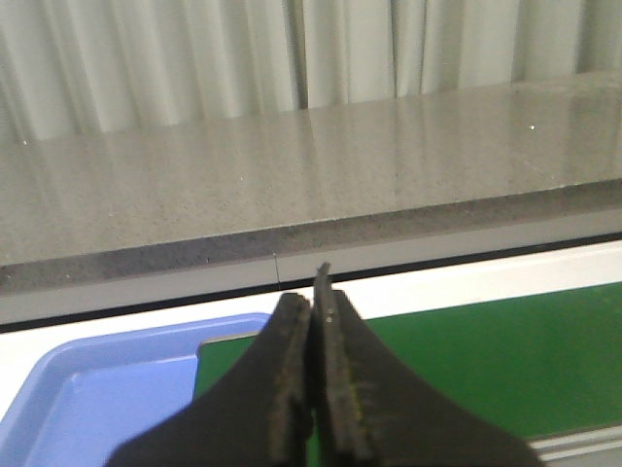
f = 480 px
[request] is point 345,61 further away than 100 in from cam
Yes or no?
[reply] no
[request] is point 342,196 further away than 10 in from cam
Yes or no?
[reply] yes
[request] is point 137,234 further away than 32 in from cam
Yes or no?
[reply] no
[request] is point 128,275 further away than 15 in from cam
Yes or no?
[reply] yes
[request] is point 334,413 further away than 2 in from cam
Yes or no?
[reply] yes
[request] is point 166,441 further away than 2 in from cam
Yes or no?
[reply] yes
